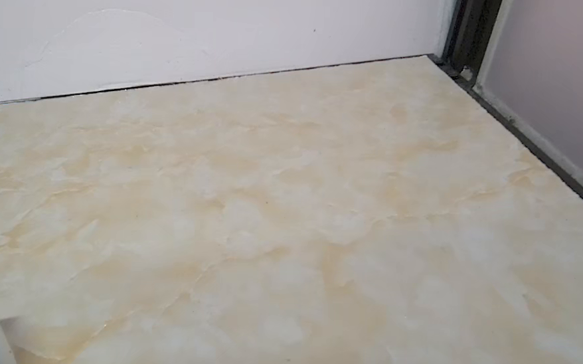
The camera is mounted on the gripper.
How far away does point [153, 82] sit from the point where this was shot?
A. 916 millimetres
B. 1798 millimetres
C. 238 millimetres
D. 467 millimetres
D. 467 millimetres
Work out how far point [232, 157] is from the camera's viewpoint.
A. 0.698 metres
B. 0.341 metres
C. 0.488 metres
B. 0.341 metres
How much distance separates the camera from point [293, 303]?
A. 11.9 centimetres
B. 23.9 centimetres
B. 23.9 centimetres
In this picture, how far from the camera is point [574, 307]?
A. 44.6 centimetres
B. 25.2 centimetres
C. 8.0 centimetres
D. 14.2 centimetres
B. 25.2 centimetres
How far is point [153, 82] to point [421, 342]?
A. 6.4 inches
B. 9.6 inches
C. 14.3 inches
C. 14.3 inches
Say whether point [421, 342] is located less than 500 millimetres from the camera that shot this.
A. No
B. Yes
B. Yes
